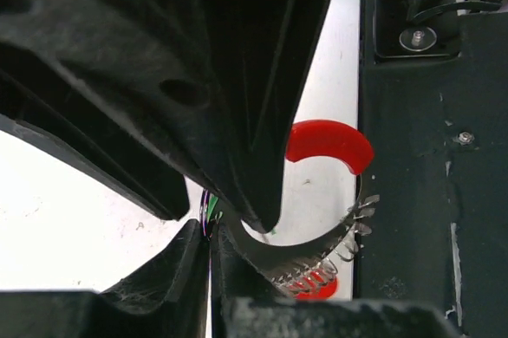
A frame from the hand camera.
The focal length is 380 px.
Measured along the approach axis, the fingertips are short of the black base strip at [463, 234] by 0.060 meters.
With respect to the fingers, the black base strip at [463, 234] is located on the right.
